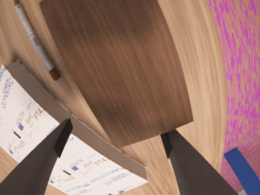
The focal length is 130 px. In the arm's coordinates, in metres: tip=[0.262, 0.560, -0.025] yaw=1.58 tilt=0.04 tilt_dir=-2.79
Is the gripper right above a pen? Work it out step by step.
Pen: pixel (35, 41)
Going straight down, the gripper lands at: (116, 105)
Error right in the image ≈ -0.072 m
Error up in the image ≈ 0.069 m
Image right, in the arm's axes = (cos(yaw), sin(yaw)) = (cos(1.58), sin(1.58)) = (-0.009, 1.000)
Image up, in the arm's axes = (-sin(yaw), cos(yaw)) = (-1.000, -0.009)
Move = error right × image right + error up × image up = -0.072 × (-0.009, 1.000) + 0.069 × (-1.000, -0.009) = (-0.068, -0.073) m
Goal = tip + move = (0.262, 0.560) + (-0.068, -0.073) = (0.194, 0.487) m
Length of the move = √((-0.068)² + (-0.073)²) = 0.100 m
Lined up (within 0.02 m)? 0.100 ≥ 0.02, so no
